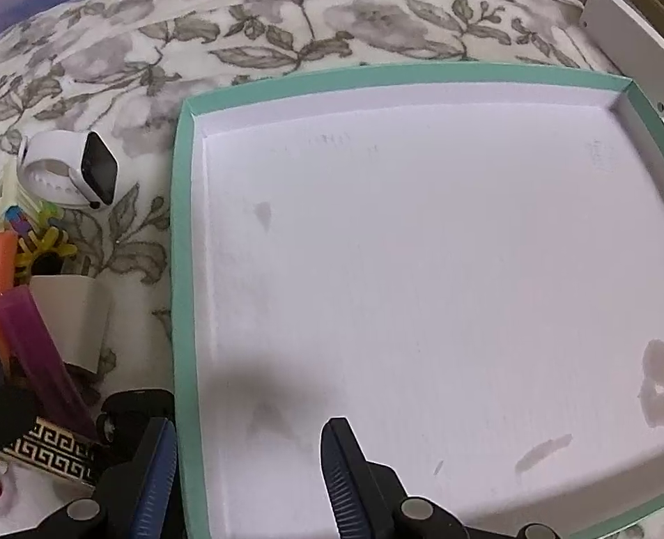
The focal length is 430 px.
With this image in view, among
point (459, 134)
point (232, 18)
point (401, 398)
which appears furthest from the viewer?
point (232, 18)

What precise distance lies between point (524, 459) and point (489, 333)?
5.6cm

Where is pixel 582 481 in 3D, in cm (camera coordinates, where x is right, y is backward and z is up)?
(11.6, -14.9, -8.6)

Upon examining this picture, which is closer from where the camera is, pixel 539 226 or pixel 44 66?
pixel 539 226

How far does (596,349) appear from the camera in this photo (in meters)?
0.173

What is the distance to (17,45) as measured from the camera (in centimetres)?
31.0

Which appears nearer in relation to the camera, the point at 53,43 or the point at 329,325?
the point at 329,325

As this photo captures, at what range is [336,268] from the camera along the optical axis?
0.190 metres

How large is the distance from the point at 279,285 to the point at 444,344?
7.6 centimetres

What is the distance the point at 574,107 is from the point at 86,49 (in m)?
0.352

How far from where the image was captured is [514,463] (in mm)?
154

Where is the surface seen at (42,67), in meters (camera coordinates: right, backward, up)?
(-0.237, -0.279, 0.188)

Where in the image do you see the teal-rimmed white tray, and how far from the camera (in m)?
[183, 258], 0.168 m

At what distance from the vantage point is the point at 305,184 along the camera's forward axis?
8.23 inches

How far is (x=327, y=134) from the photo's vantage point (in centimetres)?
22.2

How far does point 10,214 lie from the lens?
0.575ft

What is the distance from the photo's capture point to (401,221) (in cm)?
20.0

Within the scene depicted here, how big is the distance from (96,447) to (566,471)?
7.95 inches
